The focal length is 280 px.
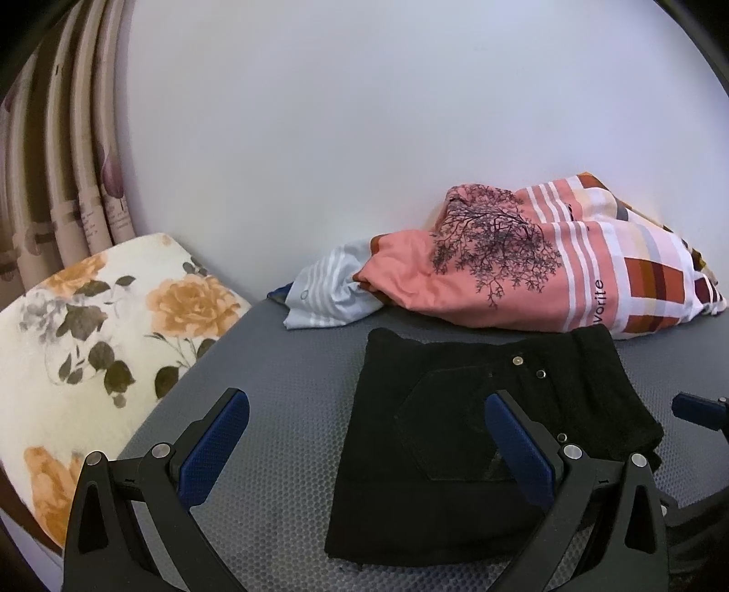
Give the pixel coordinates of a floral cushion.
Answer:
[105,328]

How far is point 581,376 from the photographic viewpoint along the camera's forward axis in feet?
0.615

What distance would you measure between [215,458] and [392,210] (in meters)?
0.450

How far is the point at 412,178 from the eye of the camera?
0.421m

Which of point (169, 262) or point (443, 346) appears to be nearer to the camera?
point (443, 346)

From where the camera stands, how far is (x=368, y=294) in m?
0.391

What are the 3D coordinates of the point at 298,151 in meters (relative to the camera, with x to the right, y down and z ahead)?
(-0.120, -0.279, 0.437)

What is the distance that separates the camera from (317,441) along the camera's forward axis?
9.30 inches

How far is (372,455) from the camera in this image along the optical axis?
0.187 metres

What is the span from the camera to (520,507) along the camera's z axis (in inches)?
5.22

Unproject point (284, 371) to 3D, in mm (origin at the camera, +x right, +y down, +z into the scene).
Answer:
(-99, 78, 327)

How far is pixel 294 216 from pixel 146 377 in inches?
15.02

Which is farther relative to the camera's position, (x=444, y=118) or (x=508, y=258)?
(x=444, y=118)

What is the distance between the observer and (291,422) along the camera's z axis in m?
0.258

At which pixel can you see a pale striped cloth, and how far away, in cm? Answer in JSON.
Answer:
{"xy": [328, 291], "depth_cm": 38.5}

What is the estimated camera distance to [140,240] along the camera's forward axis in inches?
17.75

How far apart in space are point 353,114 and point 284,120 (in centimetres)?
13.0

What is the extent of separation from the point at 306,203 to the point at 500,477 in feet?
1.632

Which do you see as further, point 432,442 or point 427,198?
point 427,198

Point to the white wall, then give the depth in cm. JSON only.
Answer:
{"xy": [365, 137], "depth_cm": 40.1}
